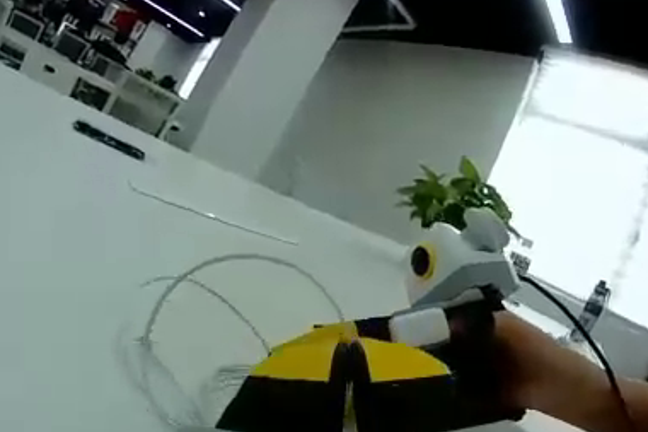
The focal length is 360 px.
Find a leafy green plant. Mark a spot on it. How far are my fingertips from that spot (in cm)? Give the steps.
Where the fingertips would meet: pixel (334, 311), depth ≈ 12.4 cm
Leafy green plant: pixel (435, 198), depth ≈ 100.8 cm
Forward = object depth - fingertip depth = 100.8 - 12.4 = 88.4 cm
Right of the fingertips ≈ 27.4 cm
Down from the fingertips ≈ 2.4 cm
Distance = √(forward² + right² + down²) = √(88.4² + 27.4² + 2.4²) = 92.6 cm
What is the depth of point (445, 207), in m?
0.944
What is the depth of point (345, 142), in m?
3.195
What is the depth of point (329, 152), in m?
3.264
